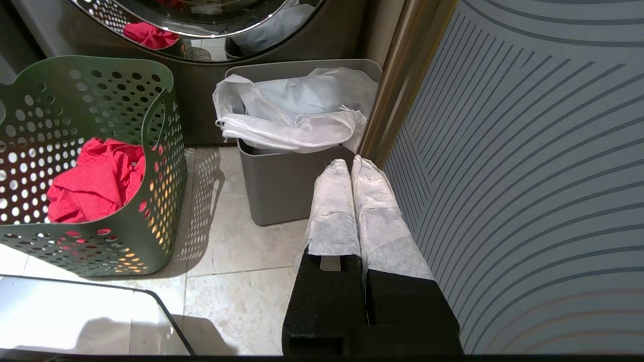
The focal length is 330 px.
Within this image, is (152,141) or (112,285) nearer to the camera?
(152,141)

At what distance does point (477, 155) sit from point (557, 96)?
0.09 meters

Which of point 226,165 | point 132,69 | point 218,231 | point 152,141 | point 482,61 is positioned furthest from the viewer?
point 226,165

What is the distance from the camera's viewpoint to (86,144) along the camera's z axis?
68.5 cm

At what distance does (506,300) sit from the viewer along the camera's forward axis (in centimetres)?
28.4

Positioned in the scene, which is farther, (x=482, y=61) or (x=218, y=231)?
(x=218, y=231)

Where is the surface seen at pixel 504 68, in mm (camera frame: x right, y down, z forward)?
(156, -96, 275)

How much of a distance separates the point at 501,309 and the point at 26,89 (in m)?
0.83

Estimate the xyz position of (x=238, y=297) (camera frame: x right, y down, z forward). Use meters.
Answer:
(-0.183, 0.257, 0.709)

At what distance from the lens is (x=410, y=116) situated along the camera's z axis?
17.06 inches

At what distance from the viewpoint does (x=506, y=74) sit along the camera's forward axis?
0.27 metres

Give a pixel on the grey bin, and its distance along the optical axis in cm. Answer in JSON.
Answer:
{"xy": [282, 186], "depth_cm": 68.1}

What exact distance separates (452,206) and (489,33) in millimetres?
176

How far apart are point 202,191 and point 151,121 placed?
0.32 metres

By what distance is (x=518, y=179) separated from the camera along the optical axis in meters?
0.27

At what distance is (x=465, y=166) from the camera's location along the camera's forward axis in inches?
13.03

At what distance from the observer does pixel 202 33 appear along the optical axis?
0.64 meters

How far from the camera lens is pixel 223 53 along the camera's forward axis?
0.70 meters
